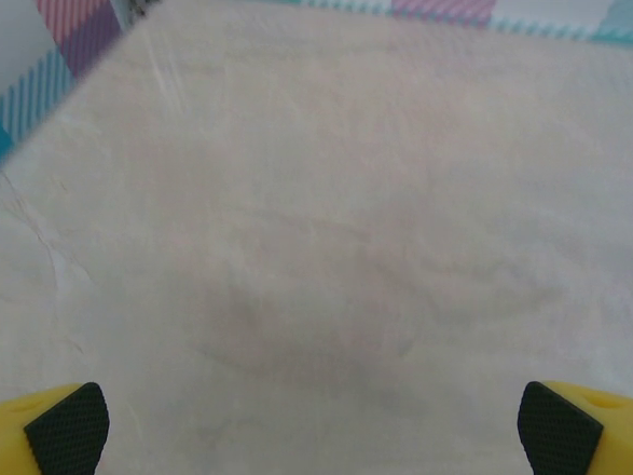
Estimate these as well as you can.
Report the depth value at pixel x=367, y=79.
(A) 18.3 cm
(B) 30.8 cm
B
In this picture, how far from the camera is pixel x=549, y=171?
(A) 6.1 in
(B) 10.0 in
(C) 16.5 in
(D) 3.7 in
B
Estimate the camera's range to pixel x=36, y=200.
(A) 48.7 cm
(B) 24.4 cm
B
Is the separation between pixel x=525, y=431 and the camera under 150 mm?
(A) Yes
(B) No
A
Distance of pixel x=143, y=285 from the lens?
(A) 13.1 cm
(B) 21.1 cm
B
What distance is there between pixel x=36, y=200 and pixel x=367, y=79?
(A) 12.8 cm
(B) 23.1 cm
B
